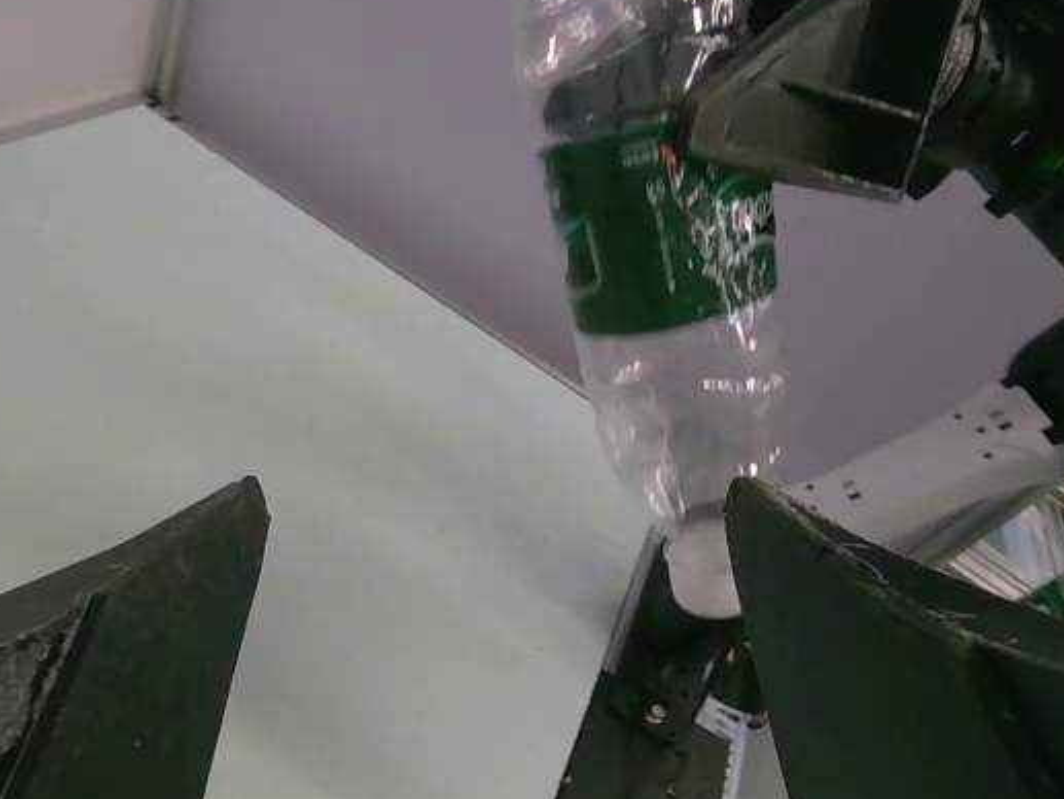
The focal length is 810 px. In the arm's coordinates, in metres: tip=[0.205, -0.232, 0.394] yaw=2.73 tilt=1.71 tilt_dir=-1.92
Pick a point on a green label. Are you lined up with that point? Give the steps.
Green label: pixel (665, 233)
Where the gripper would land, going straight down: below the picture
Error right in the picture ≈ 0.040 m
Error up in the picture ≈ 0.087 m
Picture right, in the arm's axes = (cos(yaw), sin(yaw)) = (cos(2.73), sin(2.73)) = (-0.916, 0.400)
Picture up, in the arm's axes = (-sin(yaw), cos(yaw)) = (-0.400, -0.916)
Move = error right * picture right + error up * picture up = 0.040 * (-0.916, 0.400) + 0.087 * (-0.400, -0.916) = (-0.071, -0.064) m
Target = tip + move = (0.205, -0.232) + (-0.071, -0.064) = (0.134, -0.296) m
Distance to move = sqrt((-0.071)^2 + (-0.064)^2) = 0.096 m
Lined up (within 0.02 m)? 0.096 >= 0.02, so no
